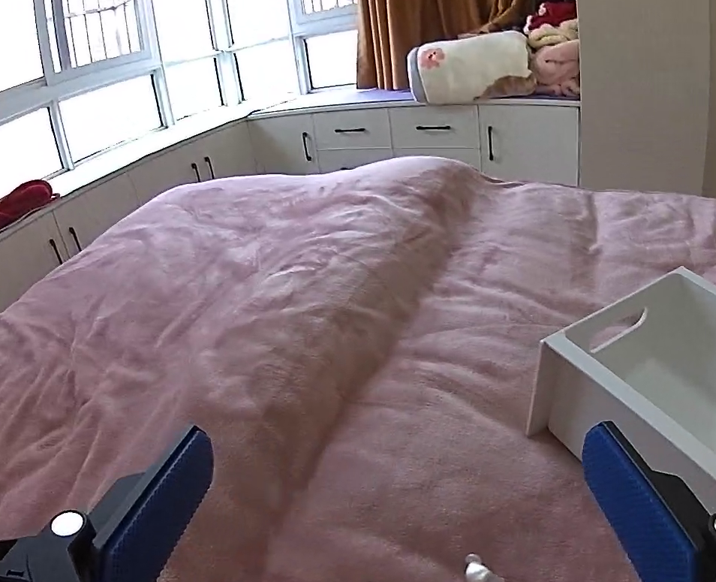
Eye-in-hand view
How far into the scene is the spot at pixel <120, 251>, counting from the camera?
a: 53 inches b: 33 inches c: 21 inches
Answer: b
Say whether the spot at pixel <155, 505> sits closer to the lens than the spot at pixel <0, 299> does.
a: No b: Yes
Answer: b
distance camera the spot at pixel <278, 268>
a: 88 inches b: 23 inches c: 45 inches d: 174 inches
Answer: b
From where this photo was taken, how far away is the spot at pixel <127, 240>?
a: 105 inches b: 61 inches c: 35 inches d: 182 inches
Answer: c
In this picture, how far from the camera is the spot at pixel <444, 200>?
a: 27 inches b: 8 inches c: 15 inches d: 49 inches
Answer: a
